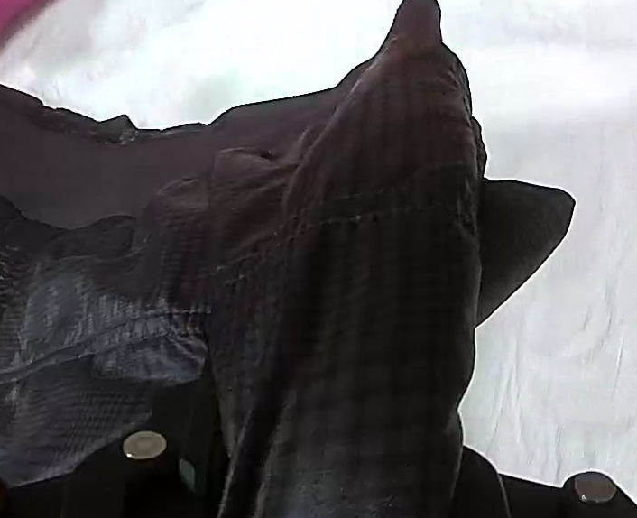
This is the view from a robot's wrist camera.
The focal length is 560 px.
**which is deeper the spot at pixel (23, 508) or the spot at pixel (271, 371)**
the spot at pixel (271, 371)

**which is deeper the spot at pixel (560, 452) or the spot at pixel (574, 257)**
the spot at pixel (574, 257)

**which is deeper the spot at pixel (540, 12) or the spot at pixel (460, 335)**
the spot at pixel (540, 12)

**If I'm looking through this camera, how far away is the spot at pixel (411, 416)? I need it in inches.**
3.3 inches

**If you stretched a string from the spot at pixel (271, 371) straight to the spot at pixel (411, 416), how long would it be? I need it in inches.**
1.0 inches

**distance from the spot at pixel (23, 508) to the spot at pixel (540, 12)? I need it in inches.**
17.3 inches

